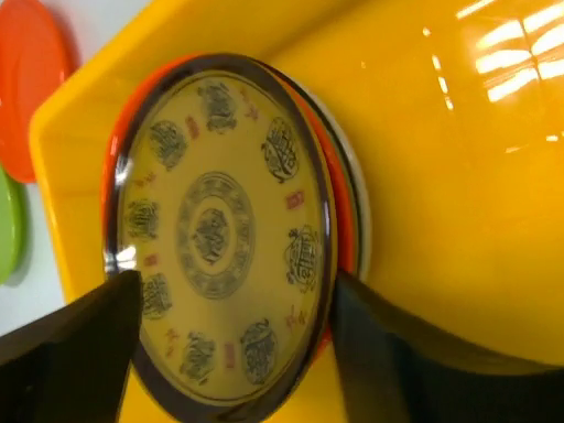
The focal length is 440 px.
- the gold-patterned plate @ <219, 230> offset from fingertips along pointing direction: 32 mm
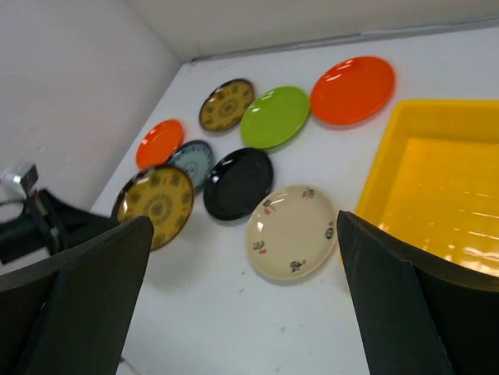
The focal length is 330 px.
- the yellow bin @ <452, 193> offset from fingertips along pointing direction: 163 mm
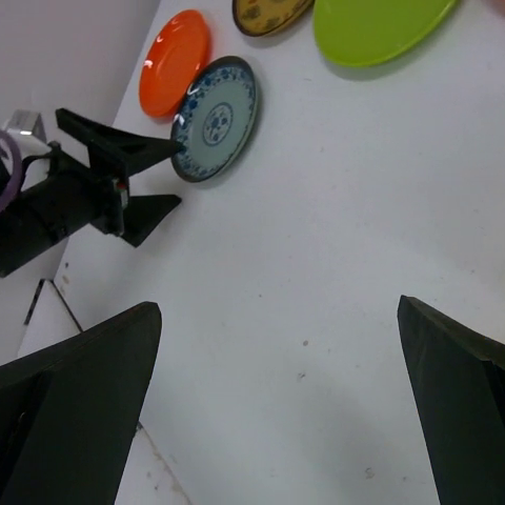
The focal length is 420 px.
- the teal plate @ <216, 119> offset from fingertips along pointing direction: 355 mm
